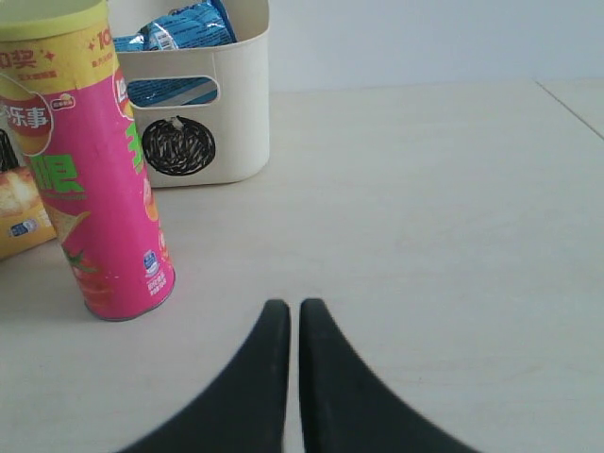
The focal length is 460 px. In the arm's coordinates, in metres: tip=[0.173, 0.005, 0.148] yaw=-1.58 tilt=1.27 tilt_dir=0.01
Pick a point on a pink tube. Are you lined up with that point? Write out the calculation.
Pink tube: at (89, 166)
Going straight down, the gripper lands: below the image
Offset right in the image: about -0.118 m
Offset up in the image: about 0.145 m
Image right, in the arm's axes = (cos(yaw), sin(yaw)) = (cos(-1.58), sin(-1.58)) = (-0.009, -1.000)
Image up, in the arm's axes = (-sin(yaw), cos(yaw)) = (1.000, -0.009)
Move = offset right * image right + offset up * image up = -0.118 * (-0.009, -1.000) + 0.145 * (1.000, -0.009) = (0.146, 0.117) m
Goal = tip + move = (0.173, 0.005) + (0.146, 0.117) = (0.319, 0.122) m
Distance to move = sqrt(0.146^2 + 0.117^2) = 0.187 m
Lined up (within 0.02 m)? 0.187 >= 0.02, so no
